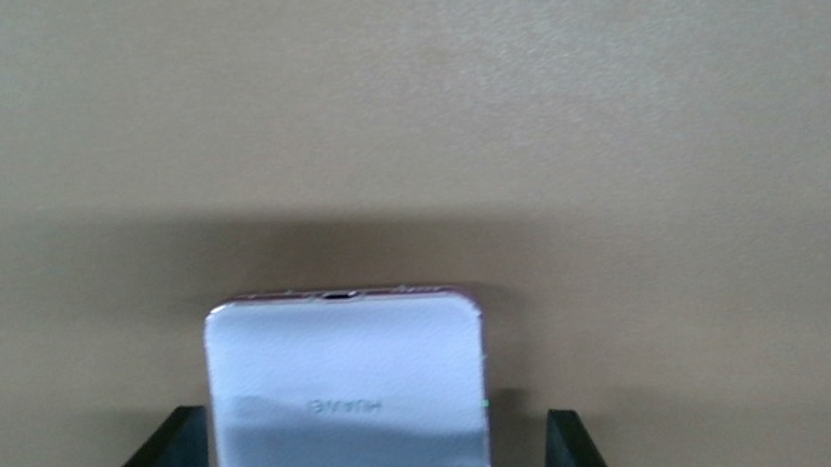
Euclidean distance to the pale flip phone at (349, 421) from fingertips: 0.03 m.
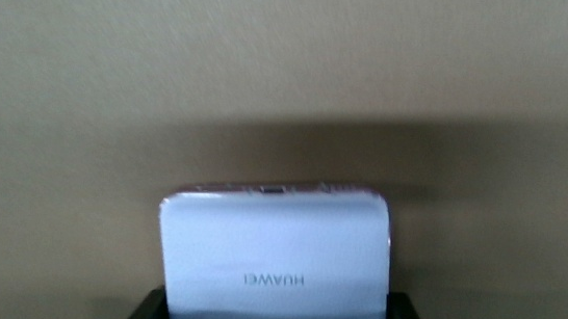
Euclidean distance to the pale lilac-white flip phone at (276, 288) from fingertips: 0.03 m.
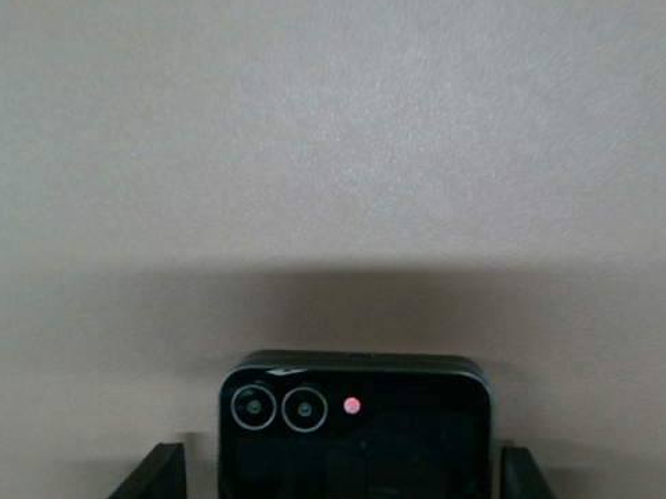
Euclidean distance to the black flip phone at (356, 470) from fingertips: 0.03 m.
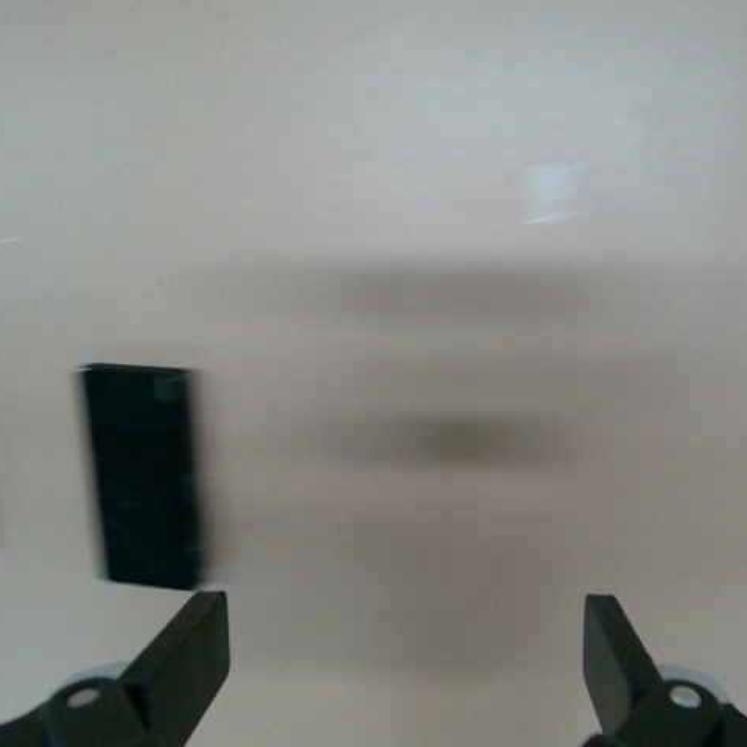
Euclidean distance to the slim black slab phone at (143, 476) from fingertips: 0.31 m.
